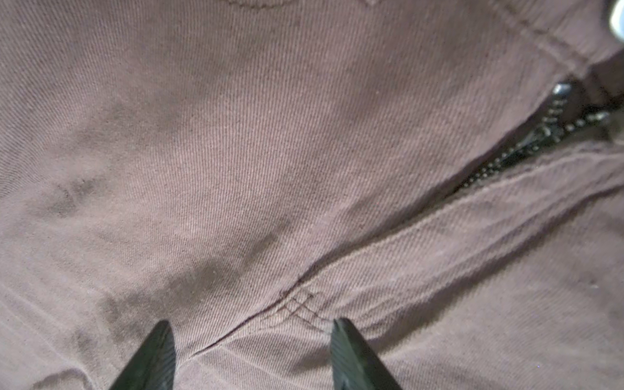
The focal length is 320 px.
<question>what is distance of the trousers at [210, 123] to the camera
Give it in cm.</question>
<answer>12.8 cm</answer>
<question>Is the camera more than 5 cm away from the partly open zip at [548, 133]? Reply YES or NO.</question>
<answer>YES</answer>
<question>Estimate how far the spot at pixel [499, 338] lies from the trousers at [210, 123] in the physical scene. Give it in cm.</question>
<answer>15.0 cm</answer>
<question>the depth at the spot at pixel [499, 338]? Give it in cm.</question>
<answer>16.2 cm</answer>
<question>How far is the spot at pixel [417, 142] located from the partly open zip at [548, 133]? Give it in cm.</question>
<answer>3.6 cm</answer>
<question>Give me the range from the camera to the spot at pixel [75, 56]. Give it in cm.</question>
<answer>11.7 cm</answer>
